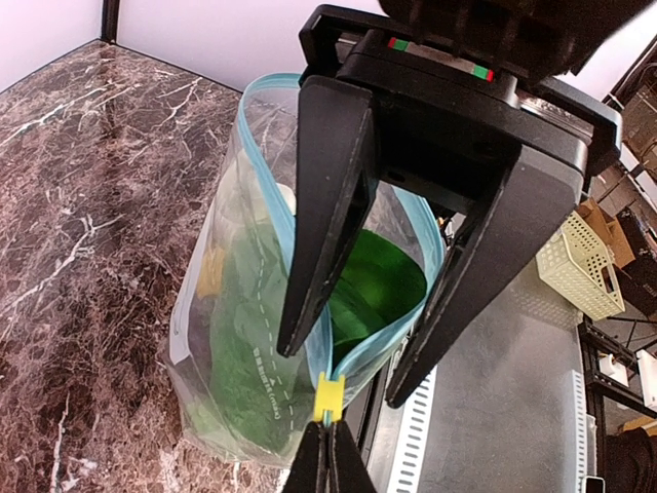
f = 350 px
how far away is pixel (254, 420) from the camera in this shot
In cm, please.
~13.3 centimetres
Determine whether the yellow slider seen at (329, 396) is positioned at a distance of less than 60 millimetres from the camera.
No
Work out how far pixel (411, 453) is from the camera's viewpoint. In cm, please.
~34.0 centimetres
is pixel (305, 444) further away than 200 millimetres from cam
No
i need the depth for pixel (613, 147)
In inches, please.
~2.9 inches
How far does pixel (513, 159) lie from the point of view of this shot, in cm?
~8.0 centimetres
